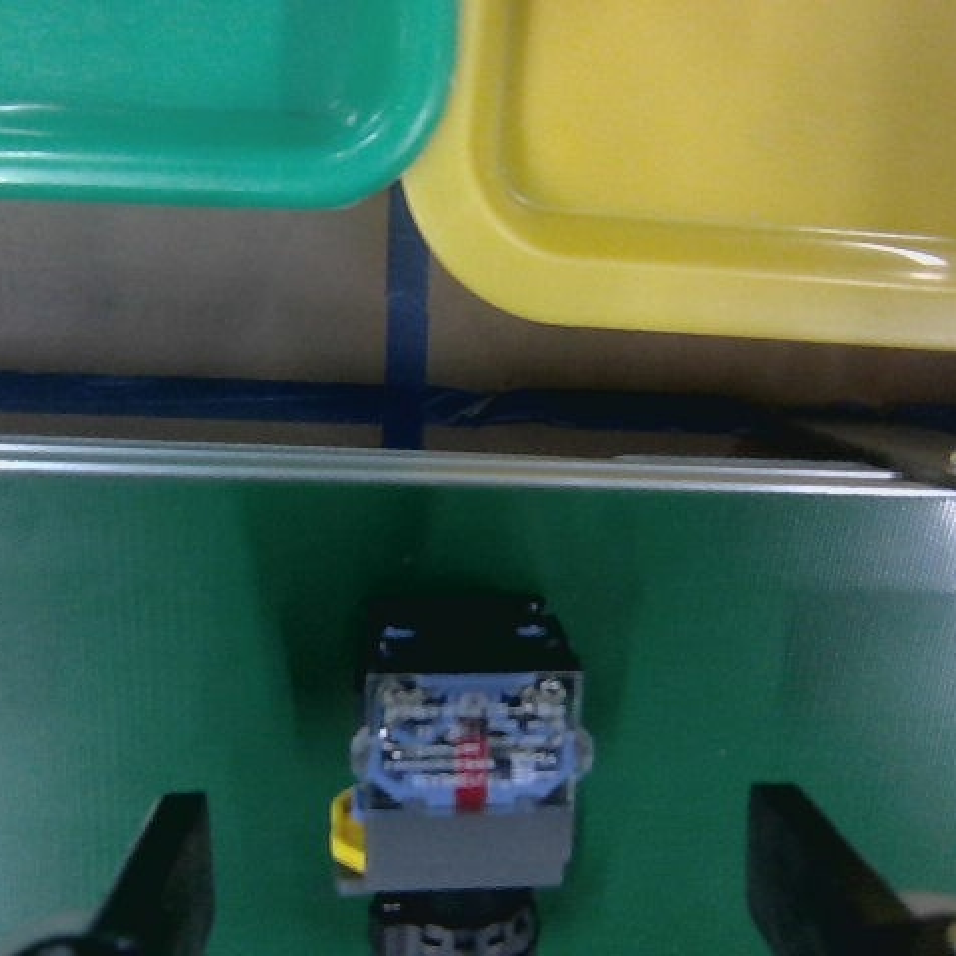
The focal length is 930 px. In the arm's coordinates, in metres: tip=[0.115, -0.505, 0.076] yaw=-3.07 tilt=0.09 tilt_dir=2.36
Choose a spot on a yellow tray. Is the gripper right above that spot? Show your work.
Yellow tray: pixel (725, 168)
Where the gripper would land: (472, 811)
Error right in the picture ≈ 0.069 m
Error up in the picture ≈ 0.116 m
Picture right, in the arm's axes = (cos(yaw), sin(yaw)) = (cos(-3.07), sin(-3.07)) = (-0.997, -0.072)
Picture up, in the arm's axes = (-sin(yaw), cos(yaw)) = (0.072, -0.997)
Move = error right × picture right + error up × picture up = 0.069 × (-0.997, -0.072) + 0.116 × (0.072, -0.997) = (-0.060, -0.121) m
New position = tip + move = (0.115, -0.505) + (-0.060, -0.121) = (0.055, -0.626) m
Distance to move = √((-0.060)² + (-0.121)²) = 0.135 m
Lined up (within 0.02 m)? 0.135 ≥ 0.02, so no
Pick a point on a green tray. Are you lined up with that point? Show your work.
Green tray: pixel (132, 100)
Where the gripper would land: (472, 811)
Error right in the picture ≈ -0.063 m
Error up in the picture ≈ 0.132 m
Picture right, in the arm's axes = (cos(yaw), sin(yaw)) = (cos(-3.07), sin(-3.07)) = (-0.997, -0.072)
Picture up, in the arm's axes = (-sin(yaw), cos(yaw)) = (0.072, -0.997)
Move = error right × picture right + error up × picture up = -0.063 × (-0.997, -0.072) + 0.132 × (0.072, -0.997) = (0.072, -0.127) m
New position = tip + move = (0.115, -0.505) + (0.072, -0.127) = (0.187, -0.632) m
Distance to move = √(0.072² + (-0.127)²) = 0.146 m
Lined up (within 0.02 m)? 0.146 ≥ 0.02, so no
